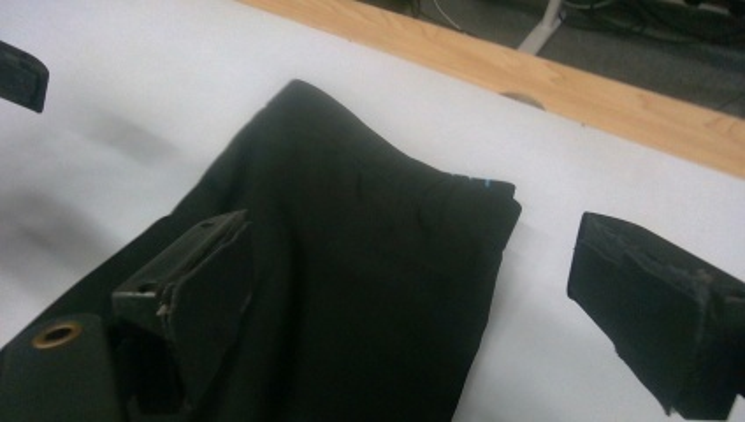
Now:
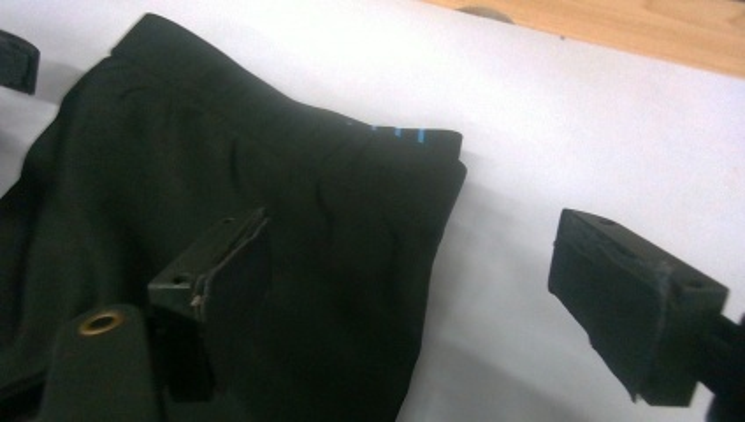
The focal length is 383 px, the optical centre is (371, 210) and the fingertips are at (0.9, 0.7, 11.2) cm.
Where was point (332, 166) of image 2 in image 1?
[427, 197]
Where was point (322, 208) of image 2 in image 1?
[421, 226]
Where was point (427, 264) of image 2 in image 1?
[493, 275]
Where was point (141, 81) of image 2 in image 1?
[293, 126]
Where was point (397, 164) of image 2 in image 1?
[470, 200]
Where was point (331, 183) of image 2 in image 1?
[427, 209]
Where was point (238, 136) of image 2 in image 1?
[363, 170]
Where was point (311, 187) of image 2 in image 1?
[413, 210]
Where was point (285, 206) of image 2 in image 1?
[395, 225]
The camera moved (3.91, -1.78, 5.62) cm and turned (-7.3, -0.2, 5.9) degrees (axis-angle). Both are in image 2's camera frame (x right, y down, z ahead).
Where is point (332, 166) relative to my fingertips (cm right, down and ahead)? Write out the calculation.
In image 1: (427, 197)
Lens distortion: small
Corrected for the turn = (427, 197) rotated by (7.3, 0.2, -5.9) degrees = (425, 142)
Shift in x = 425 - 332 = 93 px
Pixels from centre = 425 - 371 = 54 px
Depth = (focal length · move right - pixels from centre · move ahead) / shift = (383 · 3.91 - 54 · 5.62) / 93 = (1497.53 - 303.48) / 93 = 1194.05 / 93 = 12.8 cm
Right of the camera = (x - centre x) · depth / focal length = (332 - 371) · 12.8 / 383 = -1.3 cm
Down from the camera = (y - centre y) · depth / focal length = (166 - 210) · 12.8 / 383 = -1.5 cm
Offset = (right, down, depth) - fingertips = (-1.3, -1.5, 12.8) - (0.9, 0.7, 11.2) = (-2.2, -2.2, 1.6) cm
Between the fingers? no
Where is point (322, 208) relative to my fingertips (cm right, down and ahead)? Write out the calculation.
In image 1: (421, 226)
Lens distortion: small
Corrected for the turn = (421, 226) rotated by (7.3, 0.2, -5.9) degrees = (421, 172)
Shift in x = 421 - 322 = 99 px
Pixels from centre = 421 - 371 = 50 px
Depth = (focal length · move right - pixels from centre · move ahead) / shift = (383 · 3.91 - 50 · 5.62) / 99 = (1497.53 - 281) / 99 = 1216.53 / 99 = 12.3 cm
Right of the camera = (x - centre x) · depth / focal length = (322 - 371) · 12.3 / 383 = -1.6 cm
Down from the camera = (y - centre y) · depth / focal length = (208 - 210) · 12.3 / 383 = -0.1 cm
Offset = (right, down, depth) - fingertips = (-1.6, -0.1, 12.3) - (0.9, 0.7, 11.2) = (-2.5, -0.8, 1.1) cm
Between the fingers? maybe
